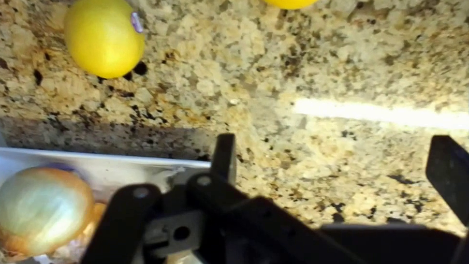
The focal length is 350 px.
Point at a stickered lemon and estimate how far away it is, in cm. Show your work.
Position in the image: (104, 35)
Edge pixels: (76, 63), (131, 7)
Apparent size = √((131 - 76)² + (63 - 7)²) = 78 px
Actual size ≈ 5.9 cm
Distance = focal length · actual size / apparent size = 350 · 5.9 / 78 = 26.5 cm
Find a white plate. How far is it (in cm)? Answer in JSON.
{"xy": [115, 163], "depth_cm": 37.4}
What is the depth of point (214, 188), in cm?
11.1
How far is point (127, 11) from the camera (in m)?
0.270
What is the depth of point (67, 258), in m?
0.429
